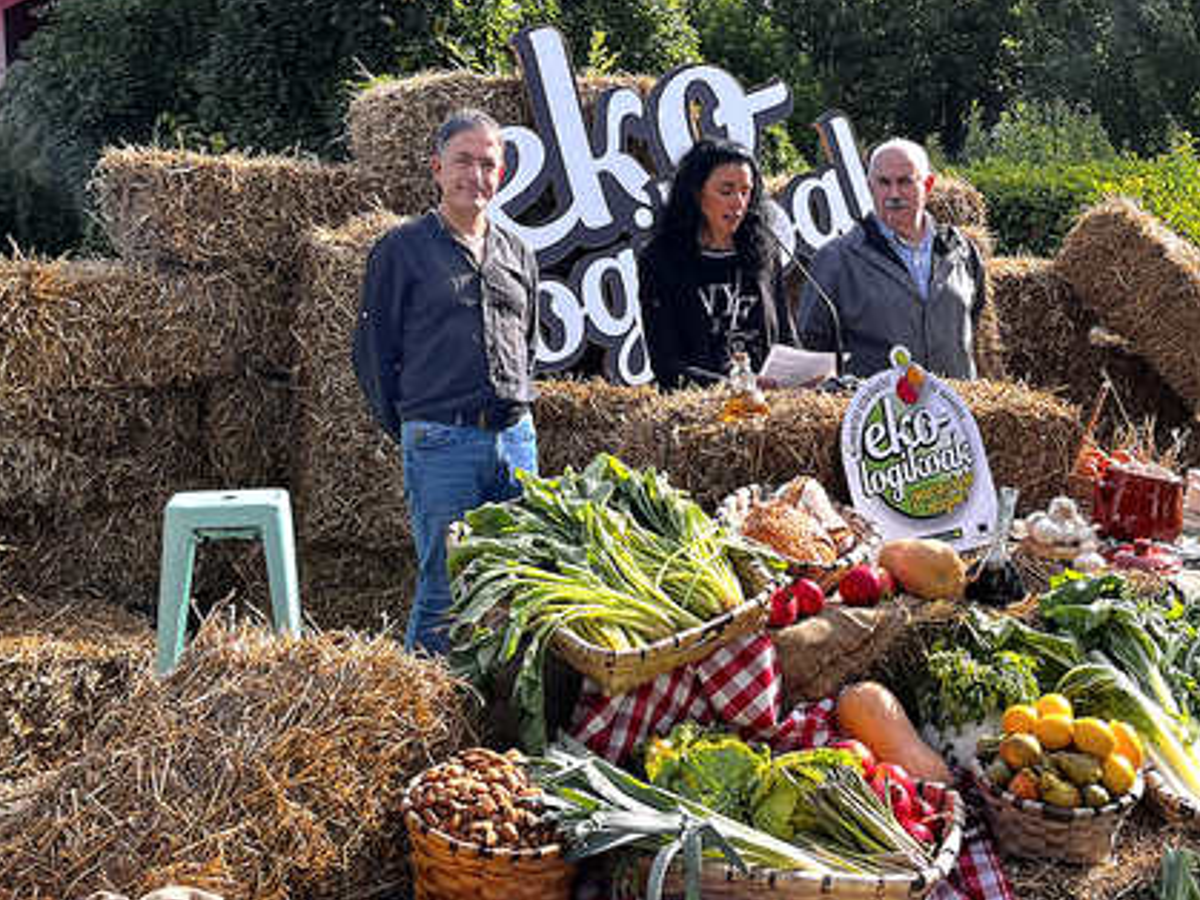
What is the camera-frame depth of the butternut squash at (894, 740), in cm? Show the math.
Opposite edges: (850, 685), (950, 785)
True span across the view ≈ 33.9 cm
Span in the image = √((950 − 850)² + (785 − 685)²) = 141 px
Focal length ≈ 1390 px
Distance = focal length × true span ÷ span in the image = 1390 × 33.9 ÷ 141 = 334.2 cm
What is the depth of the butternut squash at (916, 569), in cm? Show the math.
Opposite edges: (878, 563), (965, 564)
True span across the view ≈ 23.0 cm
Span in the image = √((965 − 878)² + (564 − 563)²) = 87 px
Distance = focal length × true span ÷ span in the image = 1390 × 23.0 ÷ 87 = 367.5 cm
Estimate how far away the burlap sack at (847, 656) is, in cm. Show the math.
Opposite edges: (781, 671), (910, 617)
True span across the view ≈ 34.2 cm
Span in the image = √((910 − 781)² + (671 − 617)²) = 140 px
Distance = focal length × true span ÷ span in the image = 1390 × 34.2 ÷ 140 = 339.6 cm
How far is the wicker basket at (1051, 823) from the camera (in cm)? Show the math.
Opposite edges: (978, 785), (1145, 783)
True span across the view ≈ 37.1 cm
Span in the image = √((1145 − 978)² + (785 − 783)²) = 167 px
Distance = focal length × true span ÷ span in the image = 1390 × 37.1 ÷ 167 = 308.8 cm
